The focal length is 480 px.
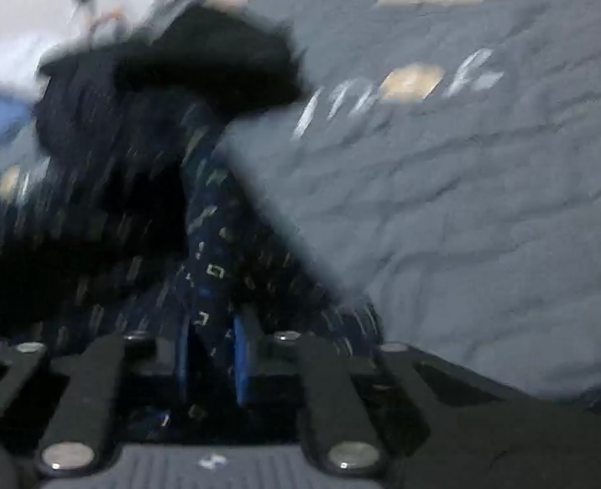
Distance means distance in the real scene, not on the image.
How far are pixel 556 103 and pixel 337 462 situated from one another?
359 mm

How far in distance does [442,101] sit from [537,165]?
12.2 cm

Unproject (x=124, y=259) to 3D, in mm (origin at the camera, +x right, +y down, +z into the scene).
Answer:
(-68, 6, 180)

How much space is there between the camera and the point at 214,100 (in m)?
0.447

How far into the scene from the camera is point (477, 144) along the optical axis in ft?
1.073

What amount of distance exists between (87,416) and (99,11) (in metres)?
2.068

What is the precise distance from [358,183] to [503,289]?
0.458ft

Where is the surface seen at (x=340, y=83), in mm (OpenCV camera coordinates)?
(44, -161, 474)

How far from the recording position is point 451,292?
23.8 cm

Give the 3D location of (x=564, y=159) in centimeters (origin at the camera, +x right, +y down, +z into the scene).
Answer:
(17.6, -5.0, 28.3)

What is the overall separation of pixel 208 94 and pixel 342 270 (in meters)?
0.254

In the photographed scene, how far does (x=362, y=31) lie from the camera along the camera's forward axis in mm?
589

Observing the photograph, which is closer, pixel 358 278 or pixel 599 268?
pixel 599 268

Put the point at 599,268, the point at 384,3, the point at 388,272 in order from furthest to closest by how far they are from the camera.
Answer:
1. the point at 384,3
2. the point at 388,272
3. the point at 599,268

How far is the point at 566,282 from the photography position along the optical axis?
0.216 meters

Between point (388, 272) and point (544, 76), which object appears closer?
point (388, 272)

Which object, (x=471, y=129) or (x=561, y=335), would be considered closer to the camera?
(x=561, y=335)

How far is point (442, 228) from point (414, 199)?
35mm

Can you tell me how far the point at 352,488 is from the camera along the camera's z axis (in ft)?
0.188

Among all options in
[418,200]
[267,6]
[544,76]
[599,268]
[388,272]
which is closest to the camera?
[599,268]

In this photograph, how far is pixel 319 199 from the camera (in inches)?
13.21

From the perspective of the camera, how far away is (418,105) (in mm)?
391

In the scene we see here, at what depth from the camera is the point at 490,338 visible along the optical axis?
20.9cm
